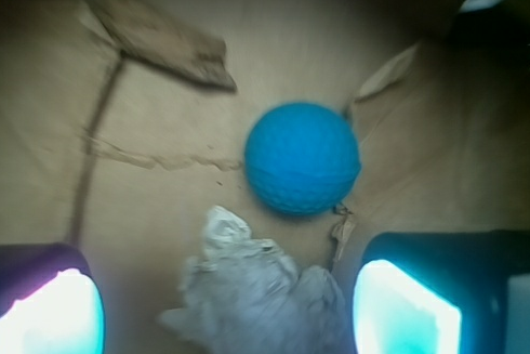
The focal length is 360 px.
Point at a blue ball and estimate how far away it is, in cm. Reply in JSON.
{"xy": [303, 157], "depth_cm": 10.9}
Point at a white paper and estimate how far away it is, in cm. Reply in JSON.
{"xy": [260, 316], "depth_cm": 9.8}
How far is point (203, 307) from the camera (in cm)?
10.7
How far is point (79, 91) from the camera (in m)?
0.140
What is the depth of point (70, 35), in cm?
14.1
